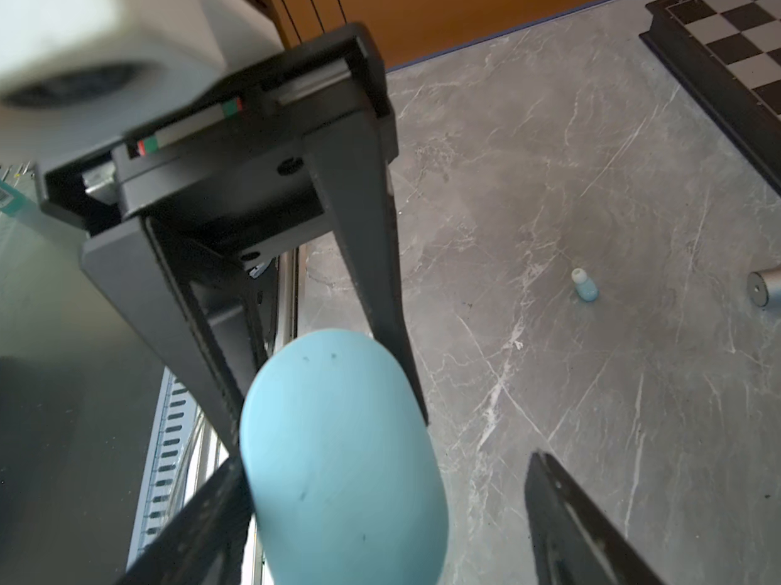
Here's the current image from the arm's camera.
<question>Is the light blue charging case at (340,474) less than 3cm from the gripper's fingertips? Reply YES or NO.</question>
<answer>YES</answer>
